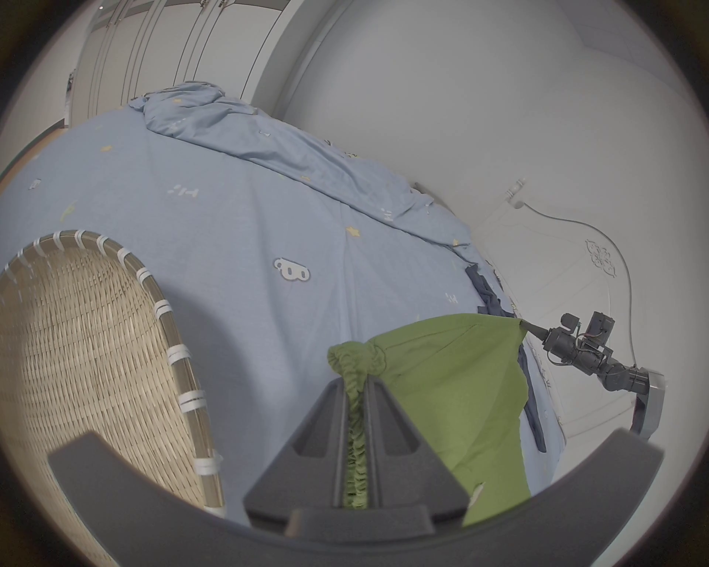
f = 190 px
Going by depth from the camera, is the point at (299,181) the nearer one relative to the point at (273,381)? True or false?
False
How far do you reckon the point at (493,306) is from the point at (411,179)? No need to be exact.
124 centimeters
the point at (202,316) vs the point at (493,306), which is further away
The point at (493,306)
